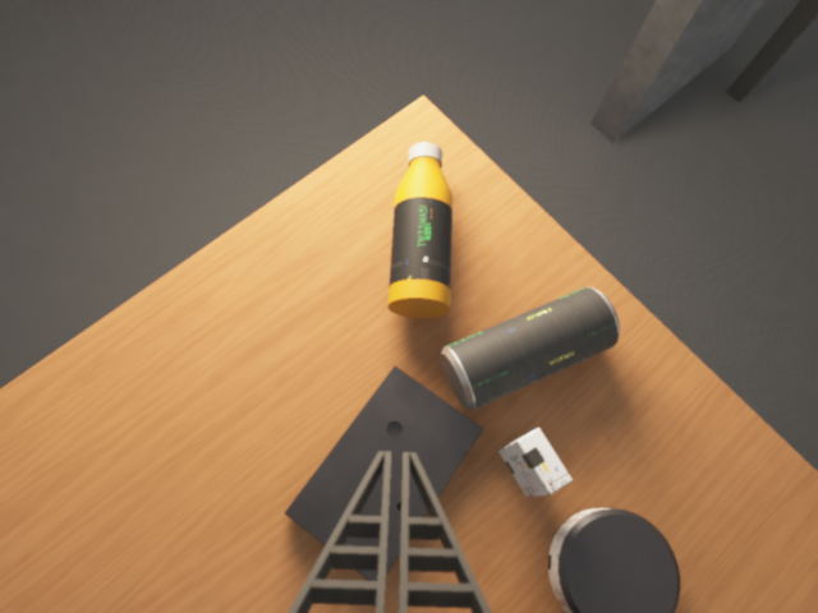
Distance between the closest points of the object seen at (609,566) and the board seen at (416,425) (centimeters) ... 8.7
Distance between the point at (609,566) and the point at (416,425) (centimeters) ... 16.4
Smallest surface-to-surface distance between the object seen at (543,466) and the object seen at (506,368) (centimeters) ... 3.2
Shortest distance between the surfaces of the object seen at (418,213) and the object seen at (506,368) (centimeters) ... 2.7
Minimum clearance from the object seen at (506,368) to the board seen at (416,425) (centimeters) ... 0.5
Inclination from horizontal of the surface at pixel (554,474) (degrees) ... 0
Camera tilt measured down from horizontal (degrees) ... 70
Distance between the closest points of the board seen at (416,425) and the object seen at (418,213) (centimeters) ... 4.6
